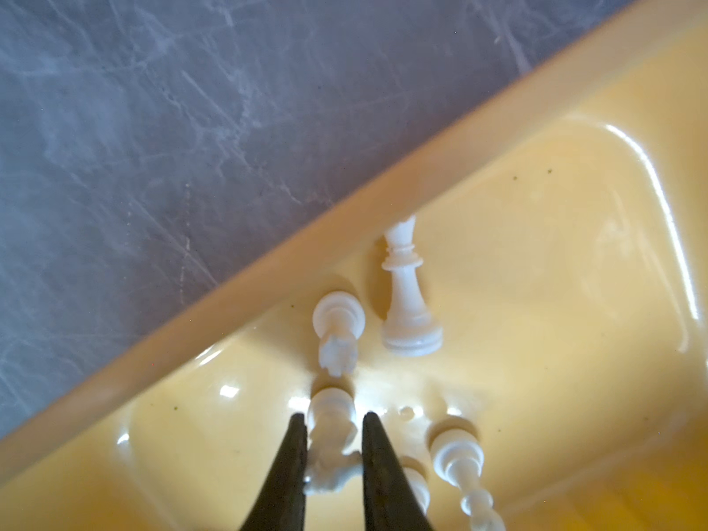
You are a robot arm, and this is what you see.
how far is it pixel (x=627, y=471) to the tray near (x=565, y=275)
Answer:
8.3 centimeters
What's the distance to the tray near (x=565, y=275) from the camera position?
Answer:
10.8 centimeters
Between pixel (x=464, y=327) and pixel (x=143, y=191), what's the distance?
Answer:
11.9 centimeters
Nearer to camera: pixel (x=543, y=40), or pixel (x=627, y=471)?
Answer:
Pixel (x=543, y=40)
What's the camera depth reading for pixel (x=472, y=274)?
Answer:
10.5 centimeters
